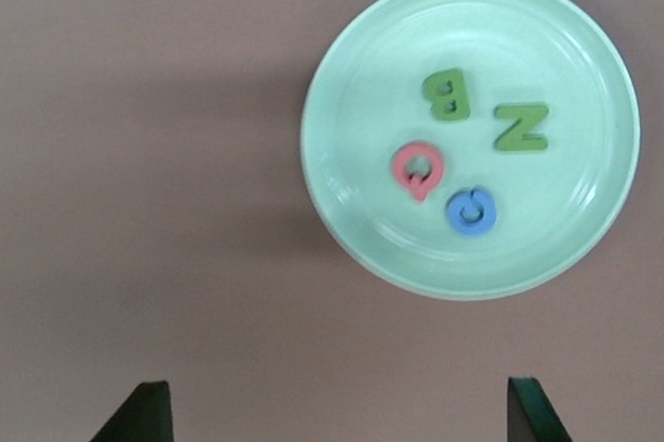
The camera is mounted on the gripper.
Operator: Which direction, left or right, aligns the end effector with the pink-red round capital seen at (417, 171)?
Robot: right
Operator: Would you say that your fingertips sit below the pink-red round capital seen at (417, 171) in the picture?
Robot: yes
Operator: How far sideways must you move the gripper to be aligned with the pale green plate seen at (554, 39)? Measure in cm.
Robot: right 11.5
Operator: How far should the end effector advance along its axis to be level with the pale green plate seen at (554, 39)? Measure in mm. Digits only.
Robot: 186
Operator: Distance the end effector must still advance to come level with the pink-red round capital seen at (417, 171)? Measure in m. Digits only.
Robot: 0.210
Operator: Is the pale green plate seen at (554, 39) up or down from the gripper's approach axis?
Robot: up
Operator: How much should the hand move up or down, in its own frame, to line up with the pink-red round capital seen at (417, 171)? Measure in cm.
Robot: up 4.0
